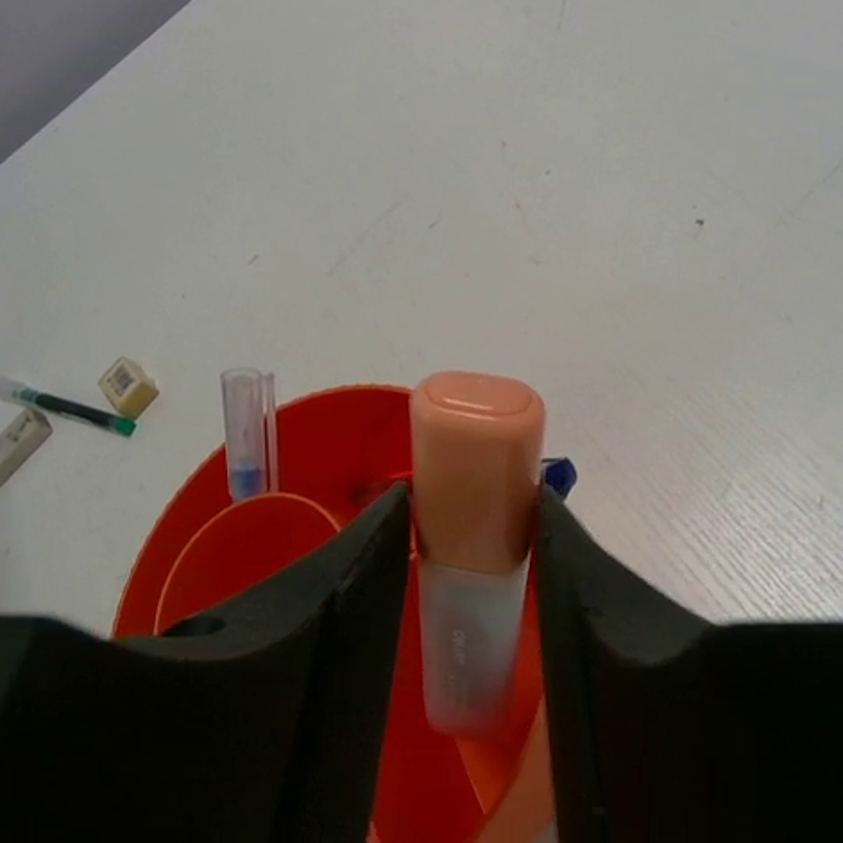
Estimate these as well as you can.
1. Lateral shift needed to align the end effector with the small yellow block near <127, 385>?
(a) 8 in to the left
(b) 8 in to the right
(a)
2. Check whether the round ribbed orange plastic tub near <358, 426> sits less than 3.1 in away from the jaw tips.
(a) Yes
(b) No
(b)
